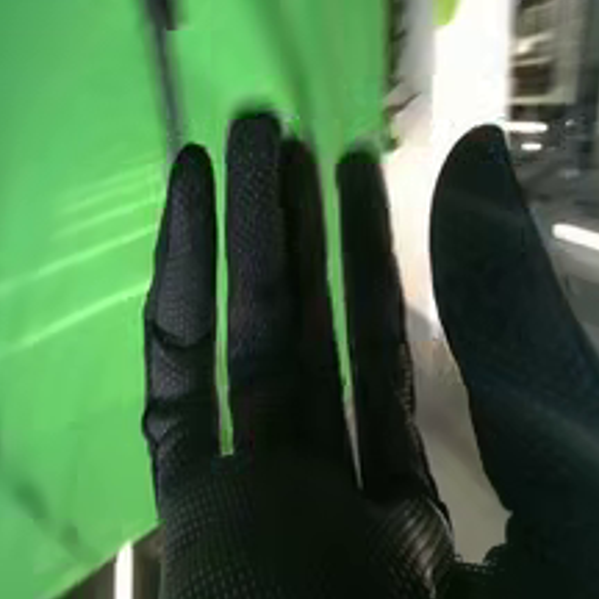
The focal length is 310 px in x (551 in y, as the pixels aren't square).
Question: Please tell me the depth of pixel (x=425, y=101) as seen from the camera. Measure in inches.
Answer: 80.9

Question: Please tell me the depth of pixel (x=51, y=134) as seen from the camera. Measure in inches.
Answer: 35.4

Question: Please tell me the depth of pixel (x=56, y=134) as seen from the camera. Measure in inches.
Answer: 35.5

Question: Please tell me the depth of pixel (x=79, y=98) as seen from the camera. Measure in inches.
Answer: 35.5

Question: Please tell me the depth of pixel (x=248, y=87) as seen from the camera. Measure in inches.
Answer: 41.6

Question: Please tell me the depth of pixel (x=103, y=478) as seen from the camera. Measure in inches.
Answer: 44.7

